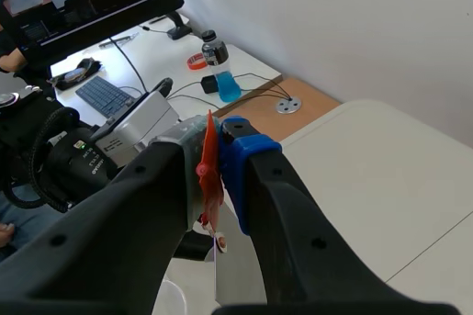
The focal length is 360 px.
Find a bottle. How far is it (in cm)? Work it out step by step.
Location: (215, 50)
Edge pixels: (206, 30), (234, 100)
Apparent size = sqrt((234 - 206)^2 + (100 - 30)^2) = 75 px
Physical size ≈ 23.1 cm
Distance = focal length * physical size / apparent size = 360 * 23.1 / 75 = 110.9 cm
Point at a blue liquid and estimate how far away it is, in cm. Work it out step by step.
Location: (229, 91)
Edge pixels: (223, 73), (232, 100)
Apparent size = sqrt((232 - 223)^2 + (100 - 73)^2) = 28 px
Physical size ≈ 9.0 cm
Distance = focal length * physical size / apparent size = 360 * 9.0 / 28 = 115.7 cm
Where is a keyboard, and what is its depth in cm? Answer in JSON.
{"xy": [100, 94], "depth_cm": 135.2}
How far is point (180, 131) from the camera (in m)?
0.113
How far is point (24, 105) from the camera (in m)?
0.281
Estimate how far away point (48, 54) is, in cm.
127.7
